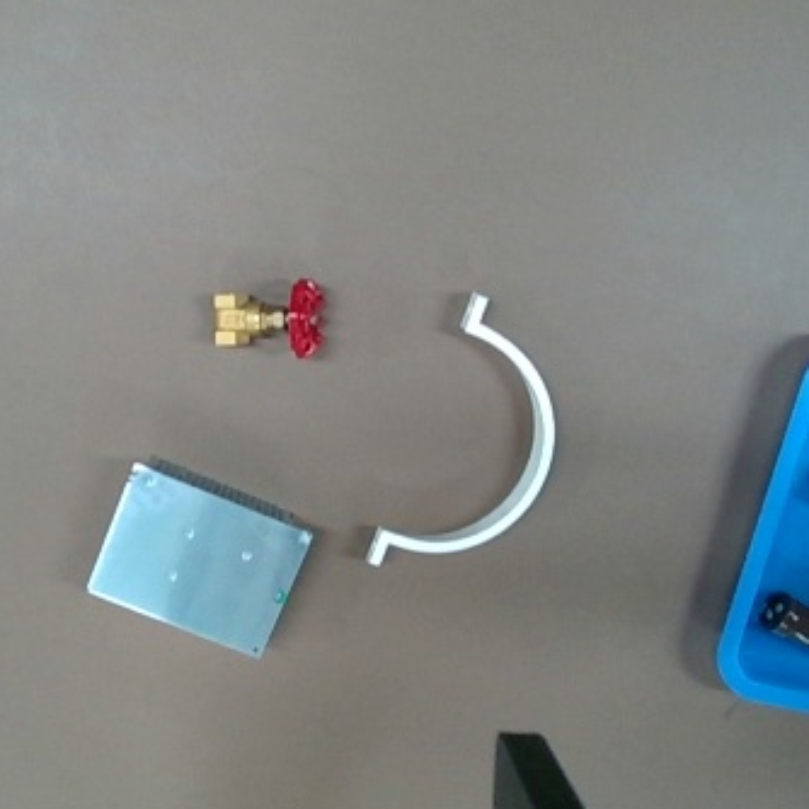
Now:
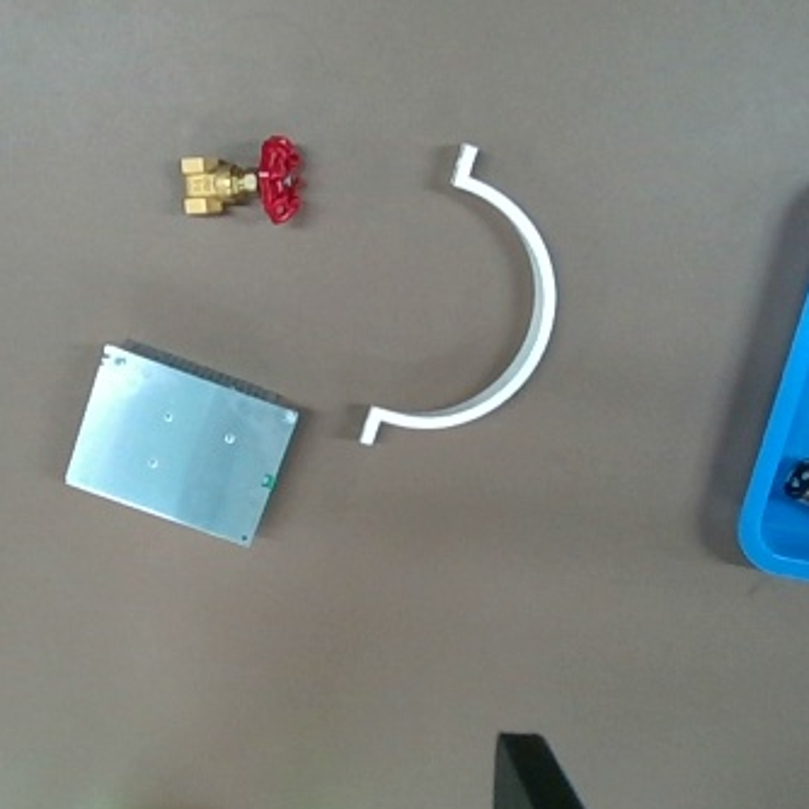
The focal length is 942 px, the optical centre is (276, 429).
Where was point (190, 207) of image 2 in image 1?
[220, 338]
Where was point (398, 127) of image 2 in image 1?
[415, 274]
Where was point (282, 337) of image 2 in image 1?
[298, 461]
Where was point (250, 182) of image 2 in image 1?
[278, 320]
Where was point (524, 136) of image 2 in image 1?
[529, 287]
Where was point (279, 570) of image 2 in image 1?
[284, 679]
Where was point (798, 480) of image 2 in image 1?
[772, 612]
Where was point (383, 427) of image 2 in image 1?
[391, 549]
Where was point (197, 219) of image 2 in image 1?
[225, 349]
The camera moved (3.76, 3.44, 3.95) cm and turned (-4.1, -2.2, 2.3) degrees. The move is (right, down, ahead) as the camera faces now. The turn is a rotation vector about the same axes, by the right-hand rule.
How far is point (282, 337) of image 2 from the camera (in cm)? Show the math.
In image 1: (298, 461)
Lens distortion: small
Corrected for the turn = (298, 461) rotated by (4.1, 2.2, -2.3) degrees = (334, 392)
Parallax in y = 392 - 337 = 55 px
Pixels from centre = 392 - 429 = -37 px
Depth = (focal length * move down - pixels from centre * move ahead) / parallax = (942 * 3.44 - (-37) * 3.95) / 55 = (3240.48 - (-146.15)) / 55 = 3386.63 / 55 = 61.6 cm
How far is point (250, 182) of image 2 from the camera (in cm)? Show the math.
In image 1: (278, 320)
Lens distortion: small
Corrected for the turn = (278, 320) rotated by (4.1, 2.2, -2.3) degrees = (309, 250)
Parallax in y = 250 - 182 = 68 px
Pixels from centre = 250 - 429 = -179 px
Depth = (focal length * move down - pixels from centre * move ahead) / parallax = (942 * 3.44 - (-179) * 3.95) / 68 = (3240.48 - (-707.05)) / 68 = 3947.53 / 68 = 58.1 cm
